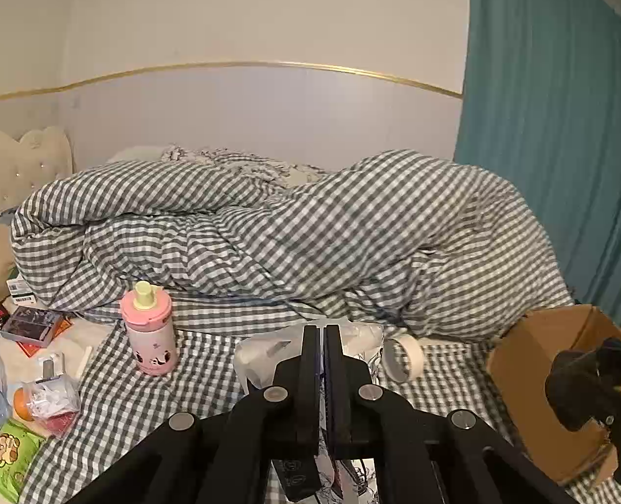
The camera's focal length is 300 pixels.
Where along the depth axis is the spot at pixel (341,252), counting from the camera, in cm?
49.1 centimetres
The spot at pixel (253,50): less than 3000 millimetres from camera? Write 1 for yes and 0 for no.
1
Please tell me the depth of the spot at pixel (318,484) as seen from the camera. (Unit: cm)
10.3 centimetres
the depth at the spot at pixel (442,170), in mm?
516 millimetres
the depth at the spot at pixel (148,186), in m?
0.492 metres
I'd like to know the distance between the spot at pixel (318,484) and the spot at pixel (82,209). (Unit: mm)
564 millimetres
